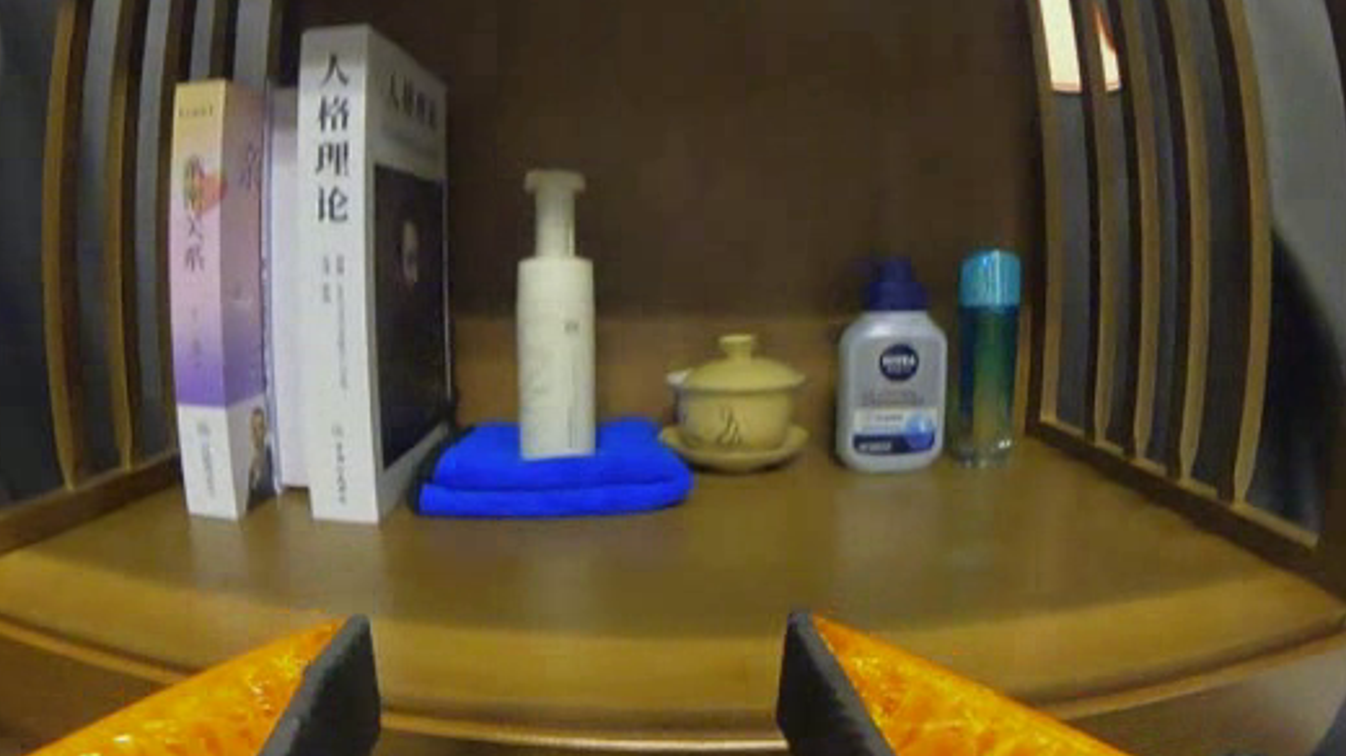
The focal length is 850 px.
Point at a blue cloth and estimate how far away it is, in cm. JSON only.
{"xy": [632, 477], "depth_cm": 40.0}
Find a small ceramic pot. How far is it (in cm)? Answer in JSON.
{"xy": [736, 394], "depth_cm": 45.0}
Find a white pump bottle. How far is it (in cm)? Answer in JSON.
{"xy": [550, 304], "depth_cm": 45.1}
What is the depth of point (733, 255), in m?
0.548
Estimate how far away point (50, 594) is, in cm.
25.1
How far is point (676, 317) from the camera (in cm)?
55.2
